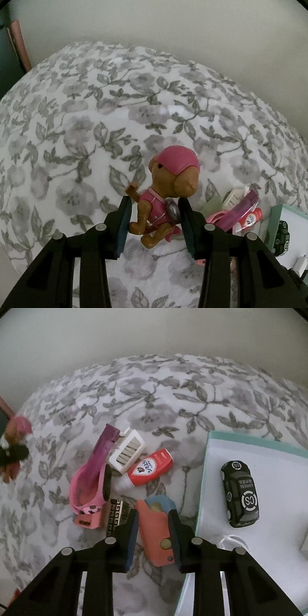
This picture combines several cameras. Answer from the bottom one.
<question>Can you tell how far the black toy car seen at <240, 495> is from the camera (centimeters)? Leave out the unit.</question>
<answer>11.6</answer>
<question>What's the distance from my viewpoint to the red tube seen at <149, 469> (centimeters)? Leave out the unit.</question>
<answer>16.0</answer>
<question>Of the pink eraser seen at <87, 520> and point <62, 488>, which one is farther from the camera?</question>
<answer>point <62, 488></answer>
